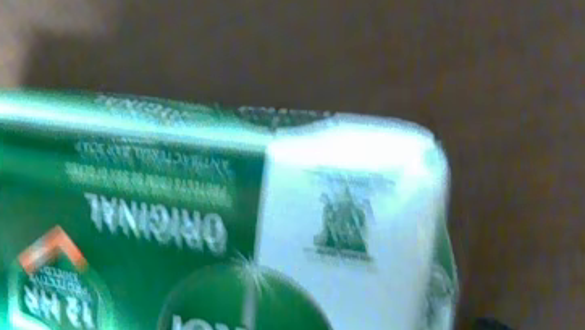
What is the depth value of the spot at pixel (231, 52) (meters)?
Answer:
0.101
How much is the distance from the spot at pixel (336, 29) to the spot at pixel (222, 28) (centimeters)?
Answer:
2.2
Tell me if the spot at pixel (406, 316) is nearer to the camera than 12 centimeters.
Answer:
yes
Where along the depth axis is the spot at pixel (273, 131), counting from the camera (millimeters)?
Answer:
75
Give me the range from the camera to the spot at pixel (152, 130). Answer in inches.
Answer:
3.0
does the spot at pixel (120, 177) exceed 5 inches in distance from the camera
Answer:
no
